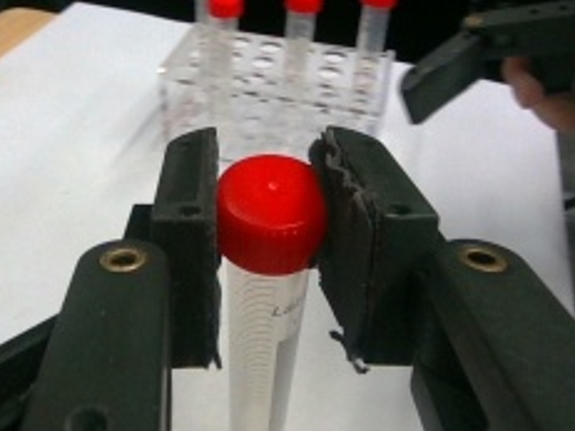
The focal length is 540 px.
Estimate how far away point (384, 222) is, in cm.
7.1
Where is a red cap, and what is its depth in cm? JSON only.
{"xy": [272, 203], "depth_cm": 8.4}
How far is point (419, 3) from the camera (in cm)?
88.6
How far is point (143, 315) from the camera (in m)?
0.060
